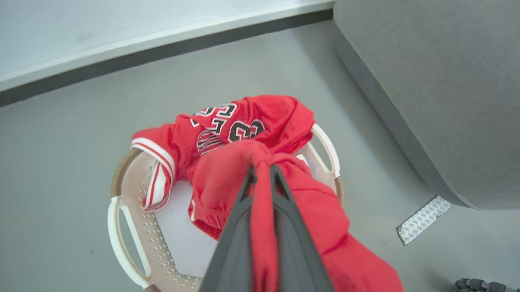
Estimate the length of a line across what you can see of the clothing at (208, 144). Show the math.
Physical size ≈ 24.5 cm
Edge pixels: (152, 168), (303, 105)
Apparent size = √((303 - 152)² + (168 - 105)²) = 164 px
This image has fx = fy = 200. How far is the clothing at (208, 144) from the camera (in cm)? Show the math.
Distance = focal length × physical size / apparent size = 200 × 24.5 / 164 = 29.9 cm
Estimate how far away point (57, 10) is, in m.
0.311
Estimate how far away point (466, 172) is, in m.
0.338
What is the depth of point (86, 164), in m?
0.393
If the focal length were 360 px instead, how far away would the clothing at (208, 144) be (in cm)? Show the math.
Distance = focal length × physical size / apparent size = 360 × 24.5 / 164 = 53.8 cm
